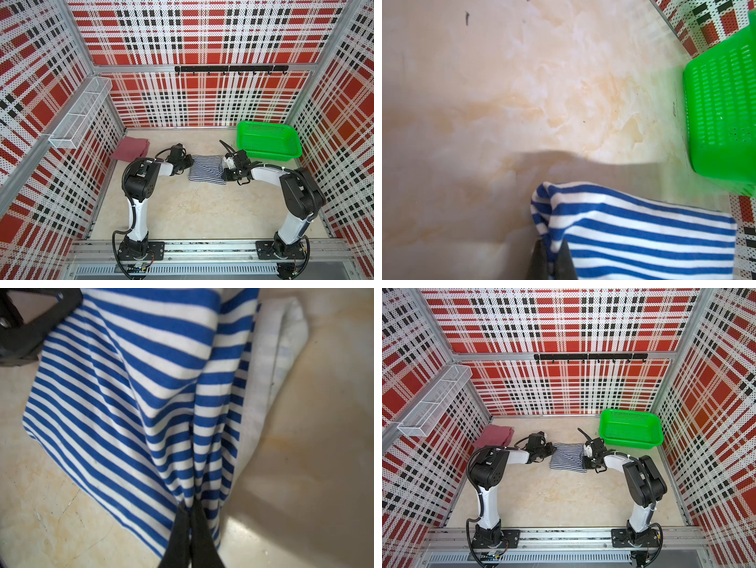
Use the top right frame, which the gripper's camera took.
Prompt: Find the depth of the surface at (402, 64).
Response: 6.5 centimeters

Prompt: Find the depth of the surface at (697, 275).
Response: 15.1 centimeters

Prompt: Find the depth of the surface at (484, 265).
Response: 7.6 centimeters

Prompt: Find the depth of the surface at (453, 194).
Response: 7.1 centimeters

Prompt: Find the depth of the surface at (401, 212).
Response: 5.8 centimeters

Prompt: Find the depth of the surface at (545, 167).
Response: 10.8 centimeters

